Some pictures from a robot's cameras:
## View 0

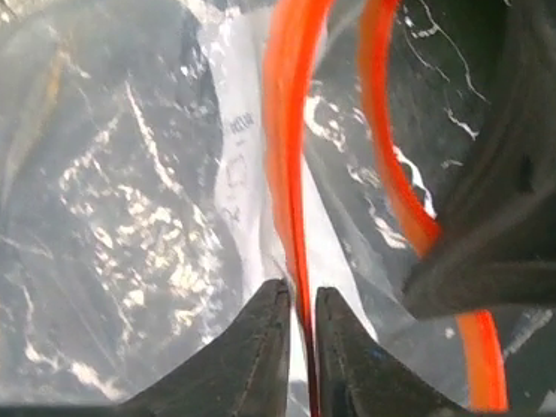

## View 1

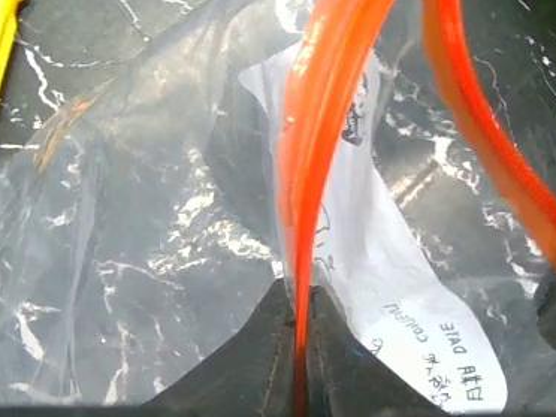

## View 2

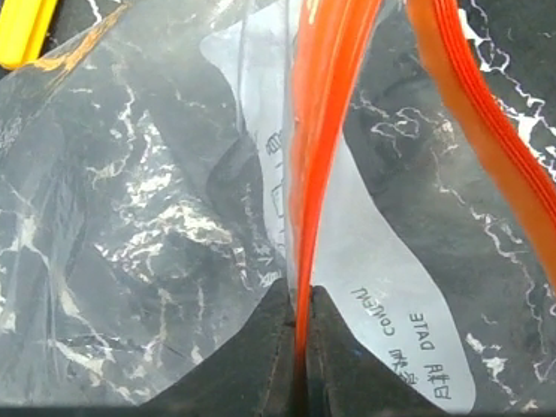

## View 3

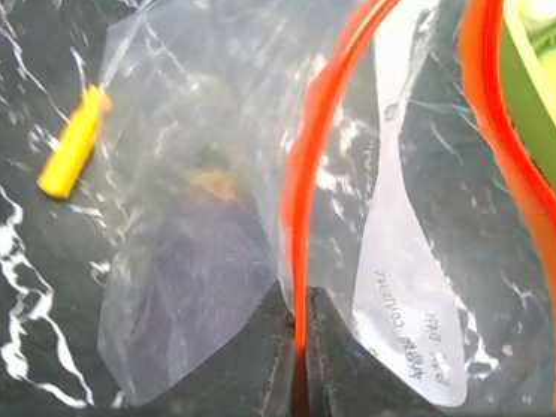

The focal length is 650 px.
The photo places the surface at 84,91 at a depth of 0.408 m.
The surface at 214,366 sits 0.094 m from the camera.
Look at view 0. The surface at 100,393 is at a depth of 0.319 m.
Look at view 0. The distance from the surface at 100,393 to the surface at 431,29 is 0.255 m.
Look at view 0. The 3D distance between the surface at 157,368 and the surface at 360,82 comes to 0.178 m.
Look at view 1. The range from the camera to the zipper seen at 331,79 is 0.118 m.
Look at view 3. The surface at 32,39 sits 0.406 m from the camera.
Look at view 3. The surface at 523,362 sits 0.437 m from the camera.
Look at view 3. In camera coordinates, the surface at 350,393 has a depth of 0.082 m.
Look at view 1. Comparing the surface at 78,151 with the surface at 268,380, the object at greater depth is the surface at 78,151.
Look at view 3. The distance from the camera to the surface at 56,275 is 0.394 m.
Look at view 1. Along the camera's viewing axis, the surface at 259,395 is 0.082 m out.
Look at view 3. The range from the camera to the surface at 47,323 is 0.390 m.
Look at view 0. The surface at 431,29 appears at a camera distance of 0.349 m.
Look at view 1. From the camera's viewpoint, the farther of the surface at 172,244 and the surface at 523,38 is the surface at 523,38.
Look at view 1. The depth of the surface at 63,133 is 0.290 m.
